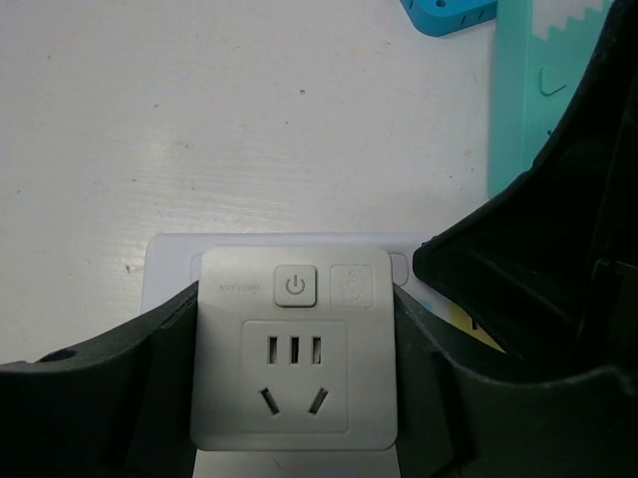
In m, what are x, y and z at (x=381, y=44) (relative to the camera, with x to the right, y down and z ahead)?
(0.040, -0.124, 0.244)

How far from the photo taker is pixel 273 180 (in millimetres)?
221

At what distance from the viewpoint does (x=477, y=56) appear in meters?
0.242

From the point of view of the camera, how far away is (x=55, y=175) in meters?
0.220

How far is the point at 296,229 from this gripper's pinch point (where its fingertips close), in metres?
0.069

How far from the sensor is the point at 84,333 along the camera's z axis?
0.199m

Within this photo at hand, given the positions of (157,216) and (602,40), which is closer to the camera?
(602,40)

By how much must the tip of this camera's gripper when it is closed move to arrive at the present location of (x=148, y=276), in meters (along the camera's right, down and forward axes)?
(-0.074, -0.001, 0.033)

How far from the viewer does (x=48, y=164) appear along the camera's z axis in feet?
0.729

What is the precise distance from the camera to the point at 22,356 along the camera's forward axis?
0.195 meters

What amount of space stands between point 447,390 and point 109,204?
0.206 m

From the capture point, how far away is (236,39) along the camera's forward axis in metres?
0.245

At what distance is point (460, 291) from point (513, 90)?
120 millimetres

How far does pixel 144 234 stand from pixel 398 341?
0.156m

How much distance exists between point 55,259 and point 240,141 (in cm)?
12.0

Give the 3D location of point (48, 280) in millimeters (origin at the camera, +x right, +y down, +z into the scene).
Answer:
(-143, 21, 205)

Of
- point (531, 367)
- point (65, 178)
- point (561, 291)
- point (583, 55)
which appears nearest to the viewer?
point (531, 367)

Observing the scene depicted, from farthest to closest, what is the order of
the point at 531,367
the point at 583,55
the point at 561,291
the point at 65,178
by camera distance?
the point at 65,178, the point at 583,55, the point at 561,291, the point at 531,367

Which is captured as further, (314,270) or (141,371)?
(314,270)

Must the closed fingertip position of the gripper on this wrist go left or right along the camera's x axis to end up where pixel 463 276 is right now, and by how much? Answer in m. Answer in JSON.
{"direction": "right", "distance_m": 0.061}

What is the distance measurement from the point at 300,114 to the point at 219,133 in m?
0.049

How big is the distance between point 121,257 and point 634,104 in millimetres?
217

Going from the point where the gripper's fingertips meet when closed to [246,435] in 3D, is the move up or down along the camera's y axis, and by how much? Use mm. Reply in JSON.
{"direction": "down", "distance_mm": 35}

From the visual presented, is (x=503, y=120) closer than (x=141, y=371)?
No

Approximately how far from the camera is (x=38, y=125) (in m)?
0.228

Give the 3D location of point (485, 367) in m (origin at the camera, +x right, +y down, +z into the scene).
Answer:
(0.030, 0.023, 0.070)

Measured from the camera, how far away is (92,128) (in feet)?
0.748
